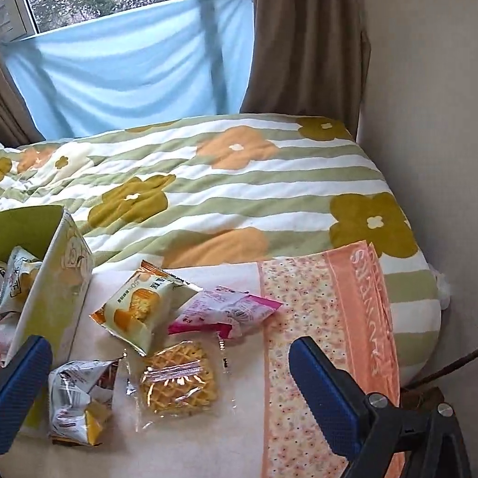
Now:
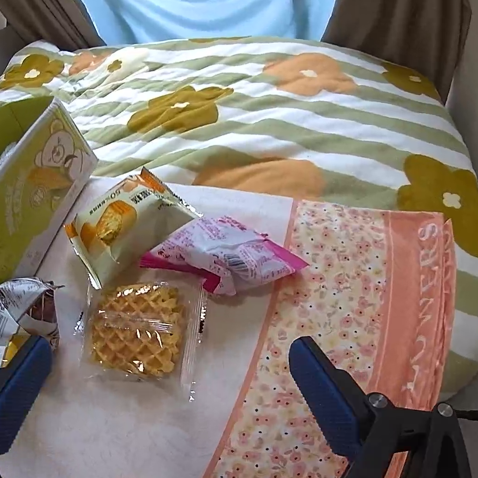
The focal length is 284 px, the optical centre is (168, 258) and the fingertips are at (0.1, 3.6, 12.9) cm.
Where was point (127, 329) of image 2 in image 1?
[174, 378]
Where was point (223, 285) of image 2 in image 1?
[234, 331]
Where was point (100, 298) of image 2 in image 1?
[141, 364]
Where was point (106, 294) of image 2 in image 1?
[145, 360]
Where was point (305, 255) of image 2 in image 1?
[277, 298]
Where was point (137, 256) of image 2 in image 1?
[163, 327]
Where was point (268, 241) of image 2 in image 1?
[251, 296]
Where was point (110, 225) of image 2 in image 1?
[141, 308]
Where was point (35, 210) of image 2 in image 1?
[64, 305]
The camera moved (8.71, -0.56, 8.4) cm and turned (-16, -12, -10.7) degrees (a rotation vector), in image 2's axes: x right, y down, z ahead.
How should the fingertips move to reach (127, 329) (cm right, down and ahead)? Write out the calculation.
Same point in image 1: (174, 378)
Lens distortion: small
Without the rotation = (174, 378) rotated by (16, 12, 10.7) degrees = (218, 298)
Shift in x = 218 − 127 = 91 px
Pixels from centre = 218 − 168 = 50 px
Depth = (focal length × move right − pixels from centre × move ahead) ÷ shift = (284 × 8.71 − 50 × 8.4) ÷ 91 = (2473.64 − 420) ÷ 91 = 2053.64 ÷ 91 = 22.6 cm
Right of the camera = (x − centre x) × depth ÷ focal length = (127 − 168) × 22.6 ÷ 284 = -3.3 cm
Down from the camera = (y − centre y) × depth ÷ focal length = (329 − 258) × 22.6 ÷ 284 = 5.7 cm
Offset = (right, down, depth) − fingertips = (-3.3, 5.7, 22.6) − (0.1, 3.6, 12.9) = (-3.4, 2.1, 9.7) cm
If I closed now, would that point be between the fingertips? no
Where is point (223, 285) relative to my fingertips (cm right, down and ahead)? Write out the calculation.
Same point in image 1: (234, 331)
Lens distortion: small
Without the rotation = (234, 331) rotated by (16, 12, 10.7) degrees = (289, 269)
Shift in x = 289 − 223 = 66 px
Pixels from centre = 289 − 168 = 121 px
Depth = (focal length × move right − pixels from centre × move ahead) ÷ shift = (284 × 8.71 − 121 × 8.4) ÷ 66 = (2473.64 − 1016.4) ÷ 66 = 1457.24 ÷ 66 = 22.1 cm
Right of the camera = (x − centre x) × depth ÷ focal length = (223 − 168) × 22.1 ÷ 284 = 4.3 cm
Down from the camera = (y − centre y) × depth ÷ focal length = (285 − 258) × 22.1 ÷ 284 = 2.1 cm
Offset = (right, down, depth) − fingertips = (4.3, 2.1, 22.1) − (0.1, 3.6, 12.9) = (4.2, -1.5, 9.2) cm
If I closed now, would that point be between the fingertips? no
